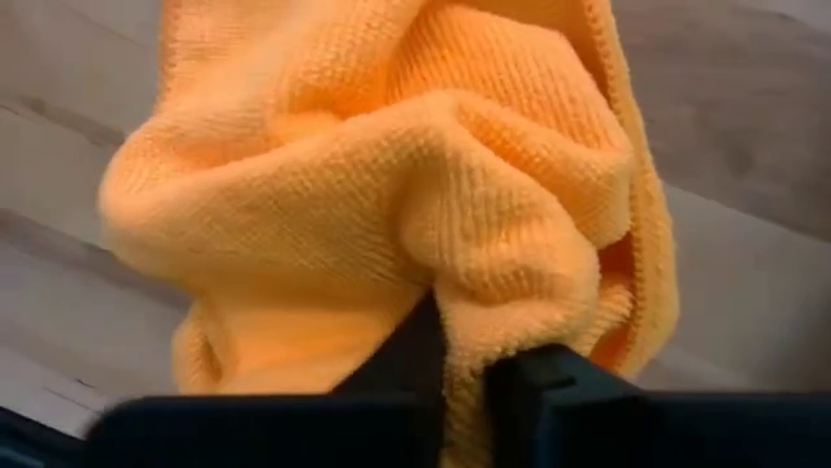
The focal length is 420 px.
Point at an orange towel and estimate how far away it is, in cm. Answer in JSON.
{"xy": [483, 330], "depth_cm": 8.1}
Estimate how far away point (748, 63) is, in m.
0.104
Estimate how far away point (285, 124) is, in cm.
9.5
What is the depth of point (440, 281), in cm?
9.4
